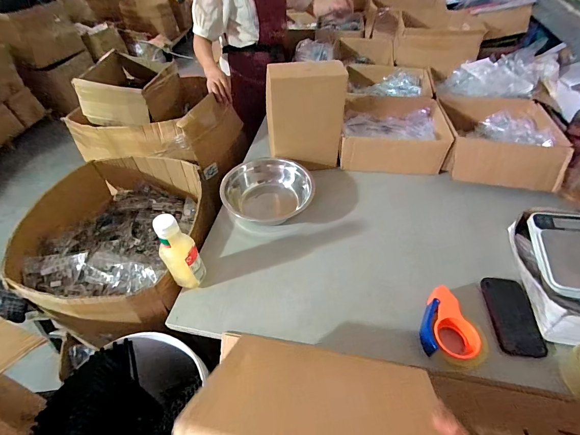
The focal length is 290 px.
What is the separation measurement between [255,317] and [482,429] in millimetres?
457

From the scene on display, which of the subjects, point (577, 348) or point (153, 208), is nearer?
point (577, 348)

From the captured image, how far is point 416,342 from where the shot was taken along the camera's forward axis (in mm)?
605

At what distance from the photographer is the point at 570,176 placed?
84.1cm

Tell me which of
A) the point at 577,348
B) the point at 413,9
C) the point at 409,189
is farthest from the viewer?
the point at 413,9

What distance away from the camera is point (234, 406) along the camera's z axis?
352mm

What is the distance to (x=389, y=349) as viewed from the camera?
0.605 metres

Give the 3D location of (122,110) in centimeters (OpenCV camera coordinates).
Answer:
(-56.6, -36.3, 99.5)

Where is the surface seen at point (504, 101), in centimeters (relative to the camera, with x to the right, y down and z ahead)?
(75.5, -40.8, 103.5)

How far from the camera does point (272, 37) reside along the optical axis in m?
1.355

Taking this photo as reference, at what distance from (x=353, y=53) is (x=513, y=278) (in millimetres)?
1281

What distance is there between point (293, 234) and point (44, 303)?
0.561 m

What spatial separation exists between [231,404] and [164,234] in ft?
1.034

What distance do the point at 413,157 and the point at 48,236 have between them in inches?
41.13

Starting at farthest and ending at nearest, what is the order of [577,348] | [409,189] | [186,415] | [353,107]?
[353,107], [409,189], [577,348], [186,415]

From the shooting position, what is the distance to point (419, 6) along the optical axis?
1.513 m

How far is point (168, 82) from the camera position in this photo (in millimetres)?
1150

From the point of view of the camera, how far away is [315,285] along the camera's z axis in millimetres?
670

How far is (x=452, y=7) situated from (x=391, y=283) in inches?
57.46

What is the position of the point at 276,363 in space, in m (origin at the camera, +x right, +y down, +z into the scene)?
(-0.020, 0.221, 0.446)

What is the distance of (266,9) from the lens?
1270mm

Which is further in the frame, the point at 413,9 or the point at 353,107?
the point at 413,9

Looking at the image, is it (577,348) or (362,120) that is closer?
(577,348)
